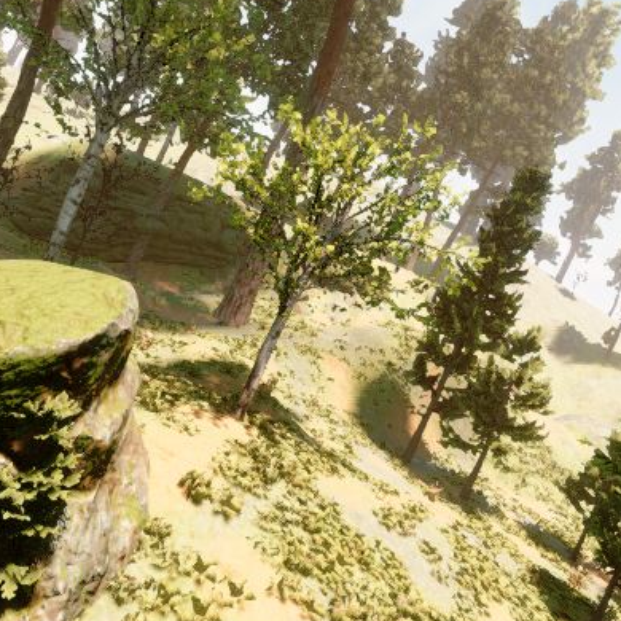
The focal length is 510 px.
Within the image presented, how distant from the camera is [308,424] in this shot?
22.5 meters

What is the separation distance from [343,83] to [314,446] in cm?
4923

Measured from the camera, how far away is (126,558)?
9.69 m

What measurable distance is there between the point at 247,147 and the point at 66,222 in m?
8.77

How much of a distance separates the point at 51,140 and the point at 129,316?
64.4 m

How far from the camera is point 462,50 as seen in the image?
49438 mm

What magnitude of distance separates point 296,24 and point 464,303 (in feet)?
69.1

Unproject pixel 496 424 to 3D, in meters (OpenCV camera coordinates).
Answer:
(8.98, 5.42, 24.26)

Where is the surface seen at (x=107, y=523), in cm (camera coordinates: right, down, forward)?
(-348, 365, 937)

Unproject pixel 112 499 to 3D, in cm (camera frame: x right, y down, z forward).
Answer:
(-357, 341, 982)

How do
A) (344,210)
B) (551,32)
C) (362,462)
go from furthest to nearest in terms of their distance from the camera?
(551,32) → (362,462) → (344,210)

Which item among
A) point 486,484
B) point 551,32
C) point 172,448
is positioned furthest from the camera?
point 551,32

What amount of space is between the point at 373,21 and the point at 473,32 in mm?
13046

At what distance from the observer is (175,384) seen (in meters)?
16.6

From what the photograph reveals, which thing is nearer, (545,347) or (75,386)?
(75,386)

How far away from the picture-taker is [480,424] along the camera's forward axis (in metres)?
23.6

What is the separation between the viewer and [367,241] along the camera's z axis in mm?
14301

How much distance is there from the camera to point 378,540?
14.0 meters

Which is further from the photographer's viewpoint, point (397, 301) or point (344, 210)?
point (397, 301)

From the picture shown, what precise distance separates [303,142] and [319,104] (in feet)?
48.8

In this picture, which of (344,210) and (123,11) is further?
(123,11)

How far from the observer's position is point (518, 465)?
31.5 meters

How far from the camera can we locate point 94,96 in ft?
74.4
